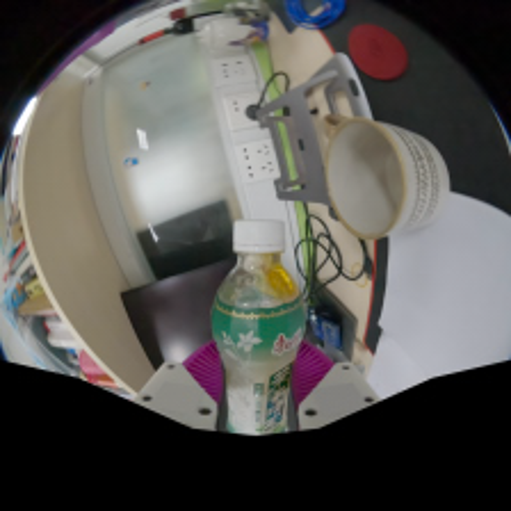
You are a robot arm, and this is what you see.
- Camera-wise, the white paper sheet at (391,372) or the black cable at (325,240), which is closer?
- The white paper sheet.
